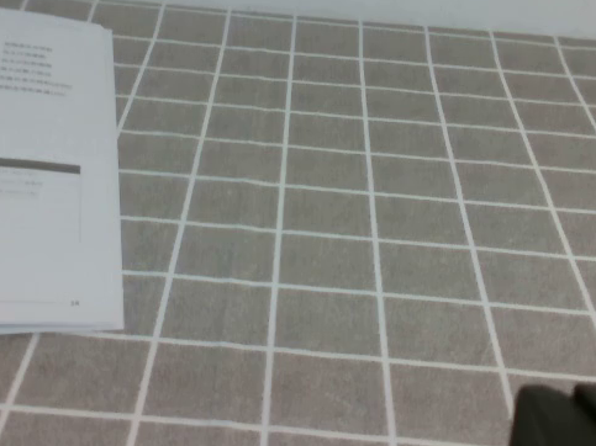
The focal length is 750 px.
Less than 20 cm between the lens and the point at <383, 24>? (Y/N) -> N.
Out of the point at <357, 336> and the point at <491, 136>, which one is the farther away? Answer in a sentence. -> Of the pair the point at <357, 336> and the point at <491, 136>, the one farther out is the point at <491, 136>.
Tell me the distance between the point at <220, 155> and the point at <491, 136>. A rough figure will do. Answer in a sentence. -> Going straight from the point at <220, 155> to the point at <491, 136> covers 17 cm.
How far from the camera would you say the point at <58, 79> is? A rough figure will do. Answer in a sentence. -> The z-distance from the camera to the point at <58, 79> is 46 cm.
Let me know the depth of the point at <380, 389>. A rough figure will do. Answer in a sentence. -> The point at <380, 389> appears at a camera distance of 31 cm.
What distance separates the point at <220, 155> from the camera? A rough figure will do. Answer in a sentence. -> The point at <220, 155> is at a depth of 42 cm.
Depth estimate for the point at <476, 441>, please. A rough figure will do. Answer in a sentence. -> The point at <476, 441> is at a depth of 29 cm.
